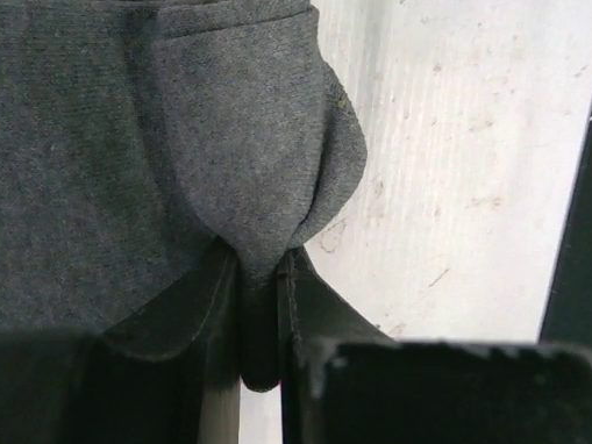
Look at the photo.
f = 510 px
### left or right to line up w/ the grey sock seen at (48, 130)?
Left

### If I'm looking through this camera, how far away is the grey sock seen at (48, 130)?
11.6 centimeters

